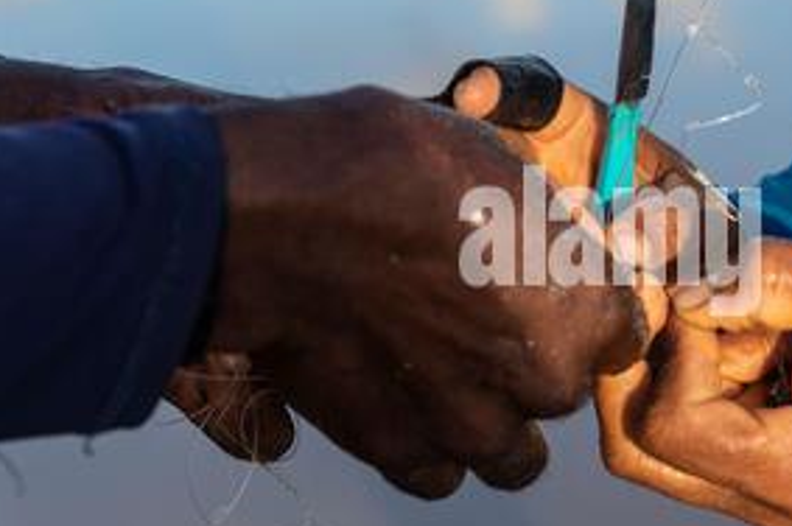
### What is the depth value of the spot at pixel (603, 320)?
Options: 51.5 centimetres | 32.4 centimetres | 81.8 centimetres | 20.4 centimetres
81.8 centimetres

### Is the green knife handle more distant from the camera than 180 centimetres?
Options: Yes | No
No

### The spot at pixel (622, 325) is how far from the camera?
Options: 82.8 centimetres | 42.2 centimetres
82.8 centimetres

